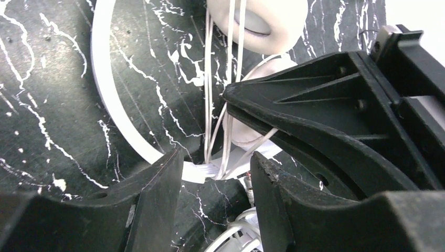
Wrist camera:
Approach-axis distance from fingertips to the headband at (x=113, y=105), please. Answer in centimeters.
2.8

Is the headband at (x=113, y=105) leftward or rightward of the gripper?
left

